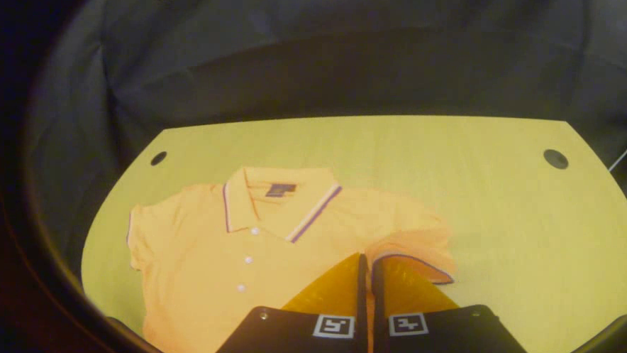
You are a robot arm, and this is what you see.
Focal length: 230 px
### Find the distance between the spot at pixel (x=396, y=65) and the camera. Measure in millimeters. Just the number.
339

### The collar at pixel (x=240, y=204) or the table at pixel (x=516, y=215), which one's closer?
table

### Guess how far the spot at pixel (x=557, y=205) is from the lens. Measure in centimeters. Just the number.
16.8

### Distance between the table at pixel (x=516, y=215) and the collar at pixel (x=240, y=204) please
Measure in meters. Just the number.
0.364

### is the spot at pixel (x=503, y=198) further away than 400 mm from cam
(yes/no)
No.

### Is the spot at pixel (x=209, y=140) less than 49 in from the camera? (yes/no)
Yes.

